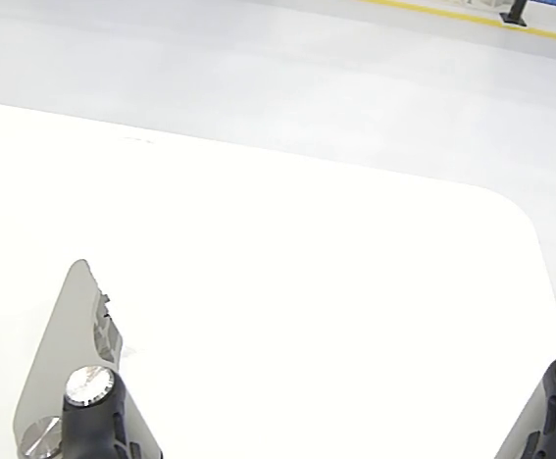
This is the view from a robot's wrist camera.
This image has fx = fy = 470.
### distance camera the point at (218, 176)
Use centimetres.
41.4 cm

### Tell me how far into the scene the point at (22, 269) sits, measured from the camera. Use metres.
0.339 m

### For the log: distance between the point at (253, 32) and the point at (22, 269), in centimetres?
199.8 cm

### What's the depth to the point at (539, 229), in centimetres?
139.4 cm

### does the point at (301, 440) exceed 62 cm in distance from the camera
no

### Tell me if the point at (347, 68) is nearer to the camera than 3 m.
yes

